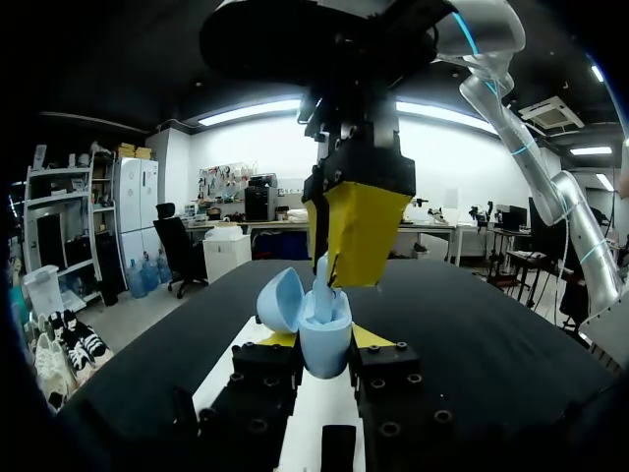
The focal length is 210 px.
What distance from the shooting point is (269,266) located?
604 mm

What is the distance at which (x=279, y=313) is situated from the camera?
0.081 meters

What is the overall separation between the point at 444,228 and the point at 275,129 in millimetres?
2852

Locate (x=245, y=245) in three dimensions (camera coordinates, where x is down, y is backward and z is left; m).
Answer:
(-0.027, -2.223, 0.950)

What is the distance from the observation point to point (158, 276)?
213.6cm

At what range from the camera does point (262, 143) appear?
9.502ft

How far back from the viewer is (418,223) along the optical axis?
221.8 centimetres

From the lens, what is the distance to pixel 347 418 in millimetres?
129

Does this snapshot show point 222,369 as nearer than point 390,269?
Yes

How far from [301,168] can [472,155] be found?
2824mm

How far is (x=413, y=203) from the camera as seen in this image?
101.00 inches

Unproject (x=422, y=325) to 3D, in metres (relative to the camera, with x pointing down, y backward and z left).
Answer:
(0.121, -0.282, -0.144)

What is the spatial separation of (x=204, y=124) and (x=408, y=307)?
3768 mm

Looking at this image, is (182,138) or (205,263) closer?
(205,263)

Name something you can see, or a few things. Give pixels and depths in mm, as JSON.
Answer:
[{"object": "case", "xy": [324, 346], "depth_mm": 79}]

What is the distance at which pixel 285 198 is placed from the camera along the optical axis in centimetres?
295.3

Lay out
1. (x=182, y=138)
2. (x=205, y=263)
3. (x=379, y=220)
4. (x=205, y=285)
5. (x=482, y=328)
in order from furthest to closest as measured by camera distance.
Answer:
1. (x=182, y=138)
2. (x=205, y=285)
3. (x=205, y=263)
4. (x=482, y=328)
5. (x=379, y=220)

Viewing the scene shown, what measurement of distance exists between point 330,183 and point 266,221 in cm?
270.4
